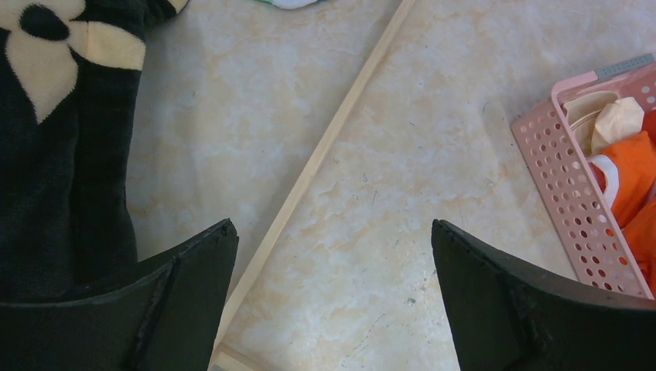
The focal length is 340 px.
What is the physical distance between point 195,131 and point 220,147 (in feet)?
0.111

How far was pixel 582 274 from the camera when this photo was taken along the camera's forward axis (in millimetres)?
382

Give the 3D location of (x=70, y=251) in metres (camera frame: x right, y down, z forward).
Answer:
(-0.176, 0.044, 0.221)

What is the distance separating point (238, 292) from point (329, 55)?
290 mm

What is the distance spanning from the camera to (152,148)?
359 mm

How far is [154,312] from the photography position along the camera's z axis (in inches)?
3.21

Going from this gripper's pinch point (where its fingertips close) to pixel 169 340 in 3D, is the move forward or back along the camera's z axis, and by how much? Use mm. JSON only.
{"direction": "back", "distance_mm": 60}

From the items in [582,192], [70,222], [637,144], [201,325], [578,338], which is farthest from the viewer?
[637,144]

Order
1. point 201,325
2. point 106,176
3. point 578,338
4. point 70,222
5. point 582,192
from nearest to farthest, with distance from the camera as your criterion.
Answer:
point 578,338, point 201,325, point 70,222, point 106,176, point 582,192

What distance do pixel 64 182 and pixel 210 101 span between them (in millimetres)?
188

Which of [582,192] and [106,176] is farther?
[582,192]

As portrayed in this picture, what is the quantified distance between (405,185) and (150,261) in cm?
32.4

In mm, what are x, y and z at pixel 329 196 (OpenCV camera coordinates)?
(-4, 13, 375)

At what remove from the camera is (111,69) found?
0.271 meters

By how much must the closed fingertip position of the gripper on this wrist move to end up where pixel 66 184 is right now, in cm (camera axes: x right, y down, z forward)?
(-17.9, -2.0, 7.2)

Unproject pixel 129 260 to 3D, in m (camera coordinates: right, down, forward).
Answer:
(-0.154, 0.057, 0.250)

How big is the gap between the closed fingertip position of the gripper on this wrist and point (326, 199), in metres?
0.225

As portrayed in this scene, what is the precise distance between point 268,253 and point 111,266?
0.149 meters

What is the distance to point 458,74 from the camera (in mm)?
429

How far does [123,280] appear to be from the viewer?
8.3 cm

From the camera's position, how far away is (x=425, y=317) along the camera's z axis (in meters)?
0.363

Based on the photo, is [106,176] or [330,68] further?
[330,68]

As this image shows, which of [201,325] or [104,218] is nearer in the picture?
[201,325]

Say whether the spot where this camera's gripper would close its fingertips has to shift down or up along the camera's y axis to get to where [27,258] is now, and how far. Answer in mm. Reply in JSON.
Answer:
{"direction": "down", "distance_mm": 24}

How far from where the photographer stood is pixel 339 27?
0.420 meters

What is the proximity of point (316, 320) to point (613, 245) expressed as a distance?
311 millimetres

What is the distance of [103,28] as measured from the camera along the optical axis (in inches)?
10.62
